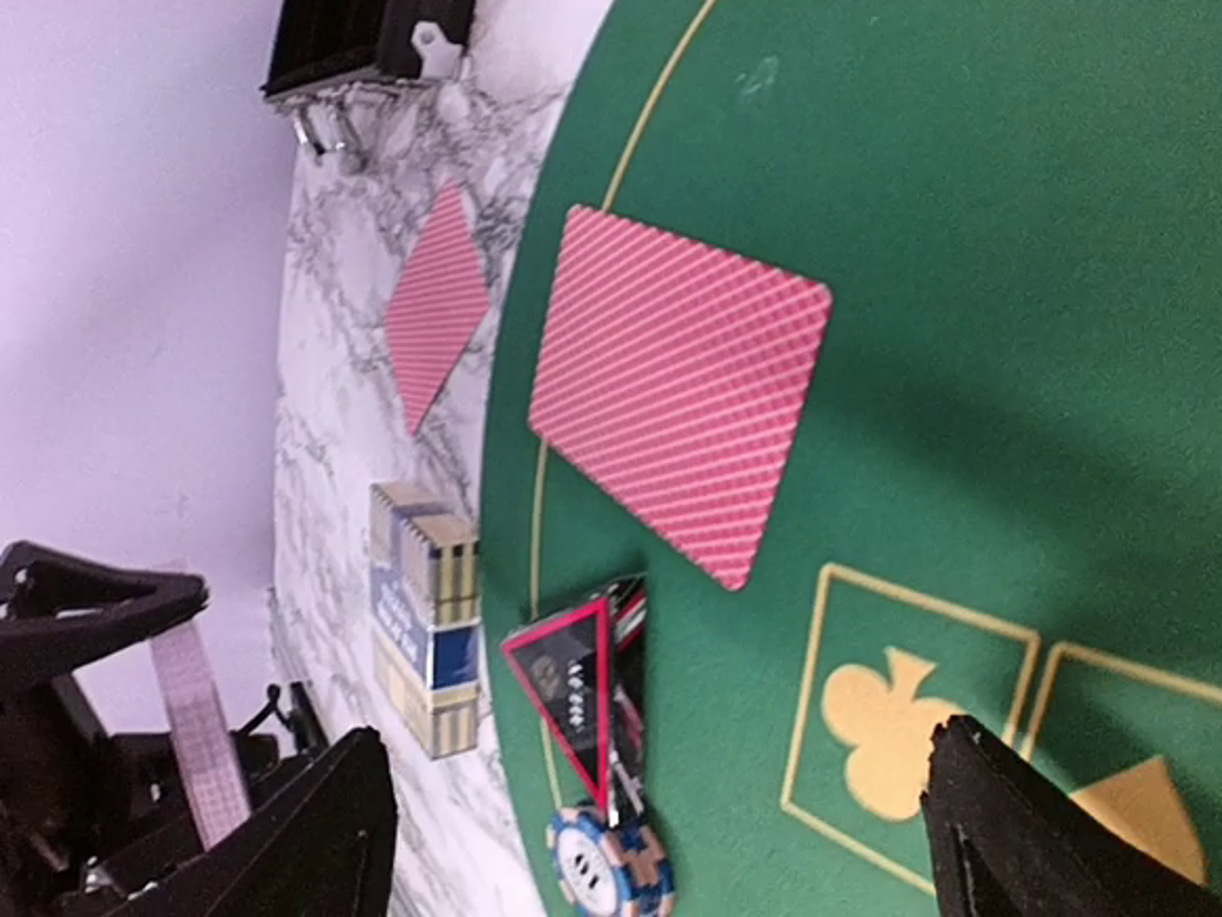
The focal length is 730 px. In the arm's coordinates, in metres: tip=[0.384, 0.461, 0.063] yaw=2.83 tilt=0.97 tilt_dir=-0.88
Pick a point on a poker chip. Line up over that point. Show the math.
Poker chip: at (615, 873)
Where the gripper would land: (852, 691)
Gap right in the picture ~ -0.059 m
Gap up in the picture ~ -0.066 m
Picture right, in the arm's axes = (cos(yaw), sin(yaw)) = (cos(2.83), sin(2.83)) = (-0.952, 0.307)
Picture up, in the arm's axes = (-sin(yaw), cos(yaw)) = (-0.307, -0.952)
Move = gap right * picture right + gap up * picture up = -0.059 * (-0.952, 0.307) + (-0.066) * (-0.307, -0.952) = (0.076, 0.045) m
Goal = tip + move = (0.384, 0.461) + (0.076, 0.045) = (0.460, 0.506) m
Length of the move = sqrt(0.076**2 + 0.045**2) = 0.088 m
Lined up to begin with (within 0.02 m)? 0.088 >= 0.02, so no
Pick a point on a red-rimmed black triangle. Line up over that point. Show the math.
Red-rimmed black triangle: at (558, 655)
Where the gripper would land: (852, 691)
Gap right in the picture ~ -0.083 m
Gap up in the picture ~ -0.011 m (measured in the arm's xy plane; from this camera angle, the point appears above the landing spot)
Picture right, in the arm's axes = (cos(yaw), sin(yaw)) = (cos(2.83), sin(2.83)) = (-0.952, 0.307)
Picture up, in the arm's axes = (-sin(yaw), cos(yaw)) = (-0.307, -0.952)
Move = gap right * picture right + gap up * picture up = -0.083 * (-0.952, 0.307) + (-0.011) * (-0.307, -0.952) = (0.082, -0.015) m
Goal = tip + move = (0.384, 0.461) + (0.082, -0.015) = (0.466, 0.446) m
Length of the move = sqrt(0.082**2 + (-0.015)**2) = 0.083 m
Lined up to begin with (within 0.02 m)? 0.083 >= 0.02, so no
